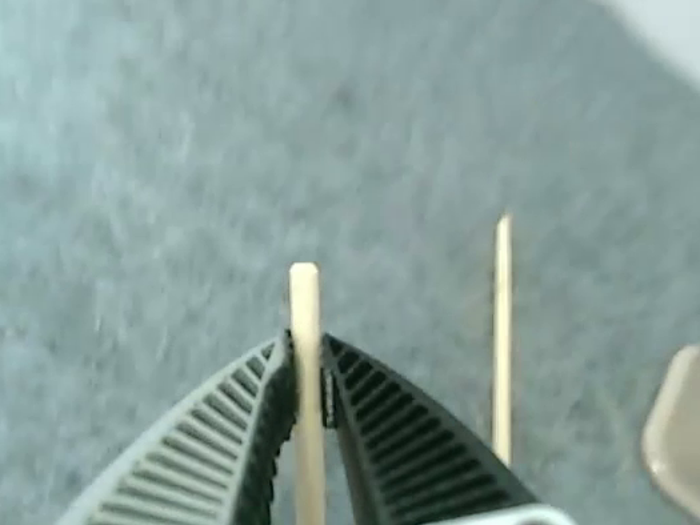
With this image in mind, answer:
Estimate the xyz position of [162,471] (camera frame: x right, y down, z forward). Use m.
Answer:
(-0.028, 0.031, 0.089)

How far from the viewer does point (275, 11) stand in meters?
0.267

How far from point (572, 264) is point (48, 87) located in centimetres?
21.2

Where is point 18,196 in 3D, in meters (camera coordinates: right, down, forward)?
(-0.106, -0.021, 0.197)

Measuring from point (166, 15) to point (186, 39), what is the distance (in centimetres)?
1.4

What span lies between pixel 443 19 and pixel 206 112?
0.135 m

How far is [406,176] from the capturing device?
0.806ft

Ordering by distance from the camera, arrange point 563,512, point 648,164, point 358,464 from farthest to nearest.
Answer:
point 648,164
point 563,512
point 358,464

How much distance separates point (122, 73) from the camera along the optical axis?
9.04 inches

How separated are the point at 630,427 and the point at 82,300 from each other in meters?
0.195

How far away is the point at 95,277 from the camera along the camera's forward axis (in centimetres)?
19.1

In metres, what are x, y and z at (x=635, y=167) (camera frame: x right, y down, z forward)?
(0.139, -0.046, 0.290)

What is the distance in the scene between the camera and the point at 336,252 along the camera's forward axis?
0.219 meters

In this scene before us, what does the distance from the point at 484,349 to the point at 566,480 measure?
5.2 cm

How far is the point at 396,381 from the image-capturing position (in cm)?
11.0

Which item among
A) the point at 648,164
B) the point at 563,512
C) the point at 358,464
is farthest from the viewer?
the point at 648,164

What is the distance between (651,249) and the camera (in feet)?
0.878

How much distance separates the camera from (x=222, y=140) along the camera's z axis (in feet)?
0.748

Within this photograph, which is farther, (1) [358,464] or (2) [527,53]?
(2) [527,53]

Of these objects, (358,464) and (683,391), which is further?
(683,391)

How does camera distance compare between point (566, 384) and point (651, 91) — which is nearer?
point (566, 384)

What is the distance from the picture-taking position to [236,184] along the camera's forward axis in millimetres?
220

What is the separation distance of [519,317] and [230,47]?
159 mm
